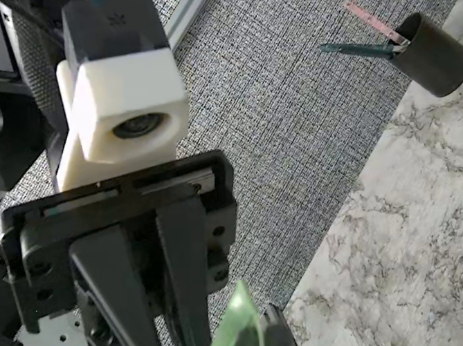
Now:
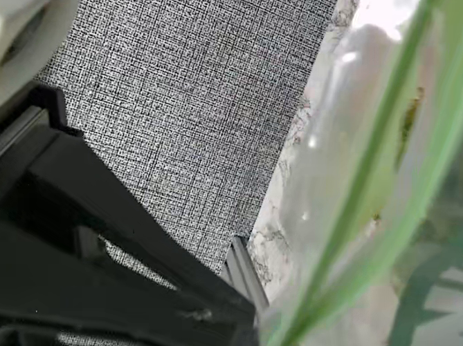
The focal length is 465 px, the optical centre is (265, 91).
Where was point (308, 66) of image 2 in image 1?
[362, 159]
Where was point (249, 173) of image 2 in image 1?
[294, 245]
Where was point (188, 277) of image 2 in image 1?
moved
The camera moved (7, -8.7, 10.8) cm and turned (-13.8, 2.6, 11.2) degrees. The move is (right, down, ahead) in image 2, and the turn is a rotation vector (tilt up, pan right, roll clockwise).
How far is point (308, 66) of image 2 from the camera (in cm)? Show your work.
Same point in image 1: (362, 159)
Lens distortion: small, but non-square pixels can throw off triangulation
Estimated depth ≈ 77.4 cm
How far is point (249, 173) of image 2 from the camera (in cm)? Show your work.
Same point in image 1: (294, 245)
Lens distortion: small, but non-square pixels can throw off triangulation
Estimated depth ≈ 78.0 cm
